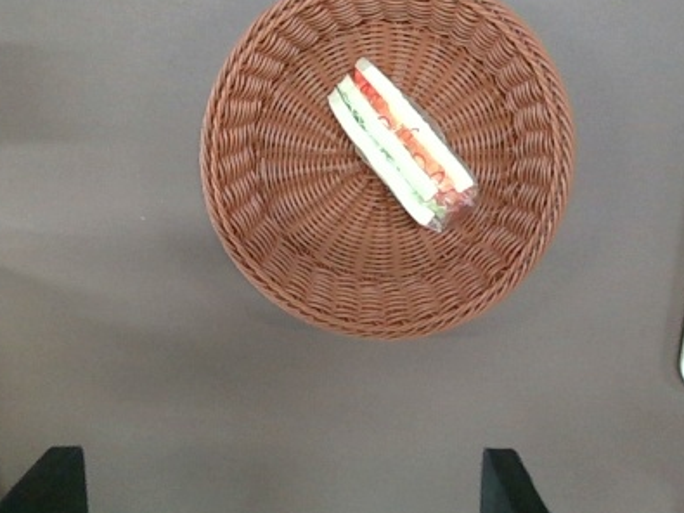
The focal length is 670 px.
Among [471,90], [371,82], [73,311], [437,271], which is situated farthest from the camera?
[73,311]

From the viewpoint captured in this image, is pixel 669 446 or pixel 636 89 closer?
pixel 636 89

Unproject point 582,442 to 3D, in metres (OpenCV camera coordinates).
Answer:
(0.230, 0.177, 0.643)

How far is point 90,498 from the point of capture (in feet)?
2.212

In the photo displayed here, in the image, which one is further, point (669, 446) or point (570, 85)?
point (669, 446)

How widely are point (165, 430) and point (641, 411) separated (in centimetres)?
45.5

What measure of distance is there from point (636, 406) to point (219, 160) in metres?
0.444

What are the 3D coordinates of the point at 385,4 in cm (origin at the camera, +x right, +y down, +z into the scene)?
(3.4, -19.7, 52.0)

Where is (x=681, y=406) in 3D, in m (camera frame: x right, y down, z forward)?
(0.318, 0.140, 0.631)

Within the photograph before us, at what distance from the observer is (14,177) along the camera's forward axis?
23.63 inches

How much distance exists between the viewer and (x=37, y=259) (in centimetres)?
61.8

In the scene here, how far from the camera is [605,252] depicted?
1.962ft

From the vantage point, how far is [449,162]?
1.542 feet

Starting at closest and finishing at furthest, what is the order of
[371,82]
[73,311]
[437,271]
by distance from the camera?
[371,82], [437,271], [73,311]

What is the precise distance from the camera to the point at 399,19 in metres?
0.539

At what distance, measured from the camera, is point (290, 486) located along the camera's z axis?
66.4cm

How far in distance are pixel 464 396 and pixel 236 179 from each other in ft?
0.960

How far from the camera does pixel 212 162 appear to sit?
536mm

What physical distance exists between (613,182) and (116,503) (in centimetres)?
56.5

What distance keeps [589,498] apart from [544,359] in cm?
15.3

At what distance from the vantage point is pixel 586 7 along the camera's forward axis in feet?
1.802

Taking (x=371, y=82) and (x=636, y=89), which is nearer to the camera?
(x=371, y=82)

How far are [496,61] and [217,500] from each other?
0.488 metres
